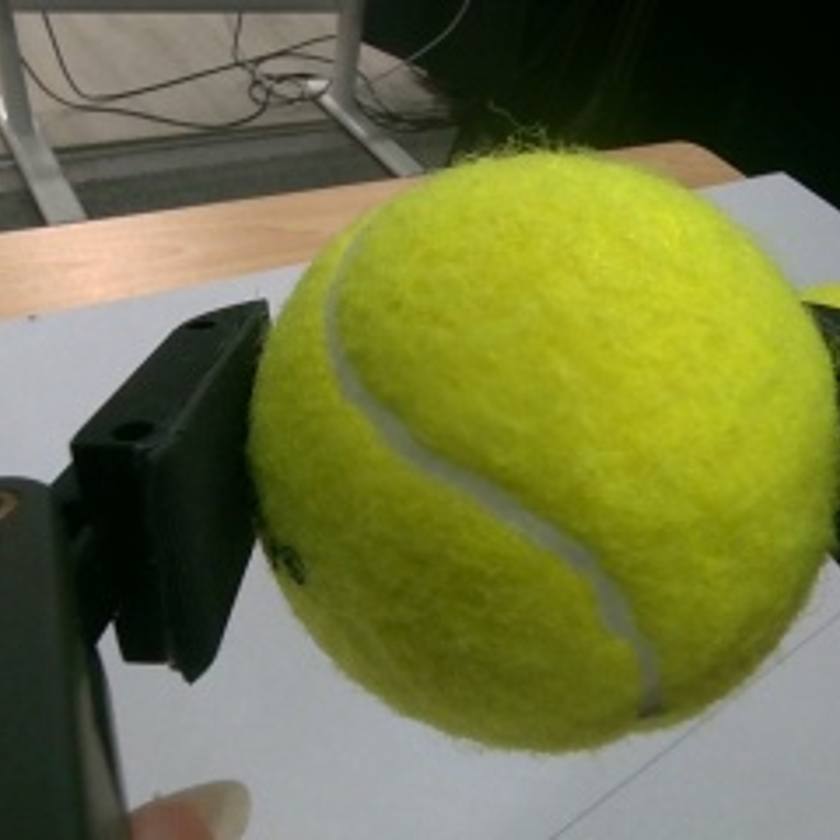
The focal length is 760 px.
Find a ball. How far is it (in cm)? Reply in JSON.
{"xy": [544, 435], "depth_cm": 5.5}
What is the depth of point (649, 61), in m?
1.544
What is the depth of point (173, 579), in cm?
7.4
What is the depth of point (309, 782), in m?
0.233
